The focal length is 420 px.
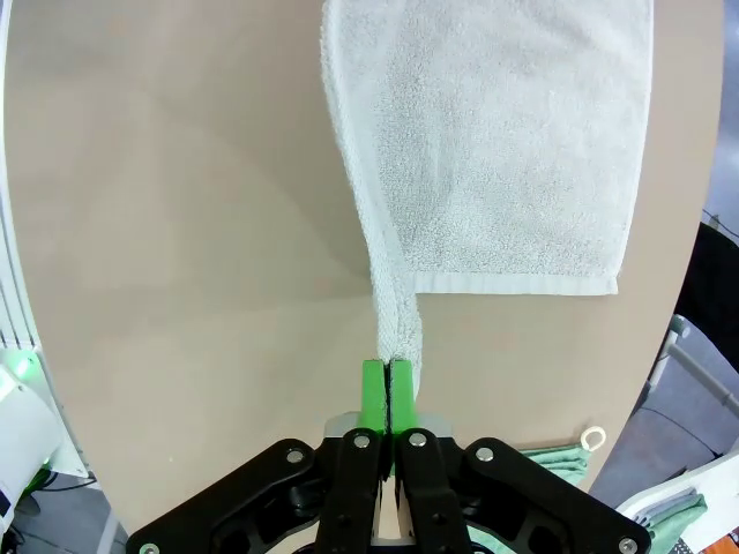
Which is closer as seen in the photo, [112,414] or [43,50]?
[43,50]

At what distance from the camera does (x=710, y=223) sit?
130.4 cm

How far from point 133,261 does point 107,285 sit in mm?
32

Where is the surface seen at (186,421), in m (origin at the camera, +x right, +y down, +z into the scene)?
(-0.157, 0.120, 0.321)

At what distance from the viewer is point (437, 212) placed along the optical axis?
276 millimetres

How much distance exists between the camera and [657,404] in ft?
5.578

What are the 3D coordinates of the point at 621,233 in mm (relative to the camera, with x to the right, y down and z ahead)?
(207, -40, 300)

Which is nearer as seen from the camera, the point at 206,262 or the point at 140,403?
the point at 206,262

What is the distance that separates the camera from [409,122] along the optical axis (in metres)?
0.249

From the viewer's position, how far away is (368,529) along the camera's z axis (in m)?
0.073

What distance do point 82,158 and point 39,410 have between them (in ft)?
1.354

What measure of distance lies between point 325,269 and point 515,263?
140 mm

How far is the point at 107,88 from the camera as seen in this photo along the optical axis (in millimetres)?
213

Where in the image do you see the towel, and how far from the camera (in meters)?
(507, 140), 0.260 meters

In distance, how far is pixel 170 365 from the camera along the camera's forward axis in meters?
0.297

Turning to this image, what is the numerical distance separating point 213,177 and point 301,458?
20.6cm

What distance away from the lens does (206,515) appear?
76 millimetres

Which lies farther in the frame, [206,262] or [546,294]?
[546,294]
